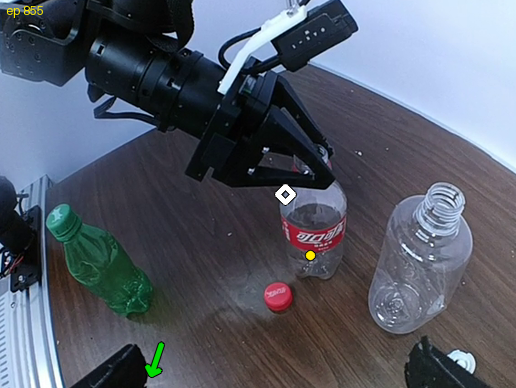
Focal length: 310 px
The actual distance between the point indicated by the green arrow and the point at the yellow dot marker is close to two hundred fourteen millimetres.
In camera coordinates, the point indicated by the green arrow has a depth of two hundred eighty millimetres.
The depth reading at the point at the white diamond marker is two hundred seventy-five millimetres.
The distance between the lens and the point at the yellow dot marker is two hundred eighty-four millimetres.
